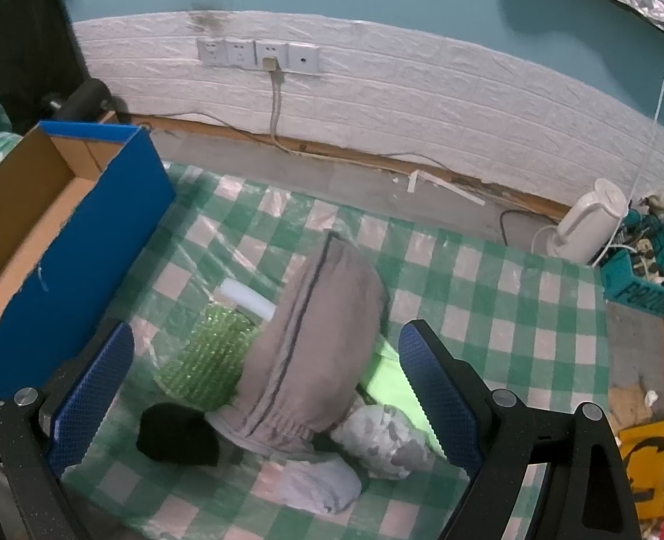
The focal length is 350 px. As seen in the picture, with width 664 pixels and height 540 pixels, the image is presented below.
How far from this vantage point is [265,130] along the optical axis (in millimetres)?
981

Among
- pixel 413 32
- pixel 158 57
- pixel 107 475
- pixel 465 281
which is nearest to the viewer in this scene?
pixel 107 475

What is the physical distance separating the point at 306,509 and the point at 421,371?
226 millimetres

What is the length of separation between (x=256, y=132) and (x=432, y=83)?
0.546 m

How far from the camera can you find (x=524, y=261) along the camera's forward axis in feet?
1.281

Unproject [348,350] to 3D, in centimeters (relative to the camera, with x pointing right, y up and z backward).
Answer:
(1.5, -6.6, -28.5)

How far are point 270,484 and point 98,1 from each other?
1198mm

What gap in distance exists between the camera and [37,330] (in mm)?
225

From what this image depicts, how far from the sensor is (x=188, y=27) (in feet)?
2.349

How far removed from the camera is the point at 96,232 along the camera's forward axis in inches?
10.88

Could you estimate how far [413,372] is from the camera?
0.107m

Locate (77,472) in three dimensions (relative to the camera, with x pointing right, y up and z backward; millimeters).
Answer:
(-222, -203, -229)

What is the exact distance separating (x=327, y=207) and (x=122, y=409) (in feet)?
1.013

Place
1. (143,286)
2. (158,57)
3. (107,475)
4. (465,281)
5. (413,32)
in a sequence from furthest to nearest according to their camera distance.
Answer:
(158,57) > (413,32) > (465,281) > (143,286) > (107,475)

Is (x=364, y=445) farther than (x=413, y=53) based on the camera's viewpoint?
No

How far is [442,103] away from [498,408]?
856mm

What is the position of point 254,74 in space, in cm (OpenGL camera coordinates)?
(-19.2, 51.6, -82.1)

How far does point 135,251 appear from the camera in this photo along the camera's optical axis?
34.3 cm

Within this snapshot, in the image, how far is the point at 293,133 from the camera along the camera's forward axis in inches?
38.14

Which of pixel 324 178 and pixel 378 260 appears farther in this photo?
pixel 324 178

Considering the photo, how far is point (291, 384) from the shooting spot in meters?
0.252

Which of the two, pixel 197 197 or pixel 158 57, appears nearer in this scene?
pixel 197 197

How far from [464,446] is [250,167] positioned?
1.001 m
